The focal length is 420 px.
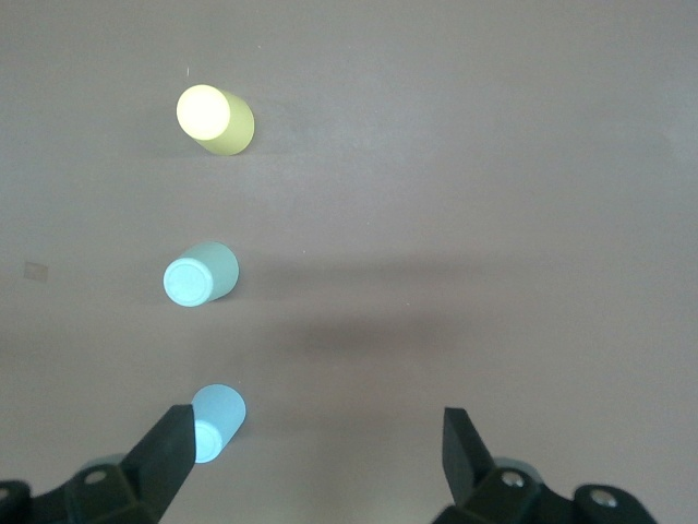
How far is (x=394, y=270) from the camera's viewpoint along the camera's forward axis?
1.837 ft

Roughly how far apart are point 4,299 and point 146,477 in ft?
1.966

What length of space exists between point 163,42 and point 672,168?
66.3 centimetres

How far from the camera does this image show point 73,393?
0.581 meters

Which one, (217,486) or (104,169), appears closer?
(104,169)

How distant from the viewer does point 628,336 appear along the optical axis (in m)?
0.582

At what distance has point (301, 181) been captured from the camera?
0.538 metres

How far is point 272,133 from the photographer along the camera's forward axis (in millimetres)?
528

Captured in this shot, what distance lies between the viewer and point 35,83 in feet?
1.676

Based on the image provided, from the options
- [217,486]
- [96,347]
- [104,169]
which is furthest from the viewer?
[217,486]

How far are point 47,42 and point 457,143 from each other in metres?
0.514

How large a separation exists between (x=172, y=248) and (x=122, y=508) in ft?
1.625

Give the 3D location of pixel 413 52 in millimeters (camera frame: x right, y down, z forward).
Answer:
(76, -258, 514)

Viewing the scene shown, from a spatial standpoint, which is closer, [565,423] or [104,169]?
[104,169]

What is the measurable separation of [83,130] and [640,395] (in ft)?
2.726

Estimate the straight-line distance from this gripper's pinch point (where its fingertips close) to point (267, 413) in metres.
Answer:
0.466

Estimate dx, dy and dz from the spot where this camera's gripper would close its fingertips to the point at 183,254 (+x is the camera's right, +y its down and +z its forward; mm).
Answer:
(-182, -70, 319)

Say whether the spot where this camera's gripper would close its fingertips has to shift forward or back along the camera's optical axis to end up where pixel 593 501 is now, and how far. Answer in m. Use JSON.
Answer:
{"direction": "back", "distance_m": 0.069}

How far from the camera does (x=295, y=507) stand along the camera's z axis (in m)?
0.617

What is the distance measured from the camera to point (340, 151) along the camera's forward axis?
0.533m

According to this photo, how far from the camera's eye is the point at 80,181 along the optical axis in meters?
0.532

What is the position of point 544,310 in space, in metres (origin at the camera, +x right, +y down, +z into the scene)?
(0.263, 0.064, 0.573)

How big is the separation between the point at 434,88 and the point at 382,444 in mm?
486

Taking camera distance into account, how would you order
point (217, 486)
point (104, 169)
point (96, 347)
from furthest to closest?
point (217, 486) > point (96, 347) > point (104, 169)

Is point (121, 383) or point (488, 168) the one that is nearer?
point (488, 168)

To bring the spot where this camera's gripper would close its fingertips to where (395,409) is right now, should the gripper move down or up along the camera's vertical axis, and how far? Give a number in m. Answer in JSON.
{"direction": "down", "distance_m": 0.146}

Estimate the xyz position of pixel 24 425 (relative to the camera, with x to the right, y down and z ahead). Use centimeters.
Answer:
(-45.9, 22.7, 58.7)
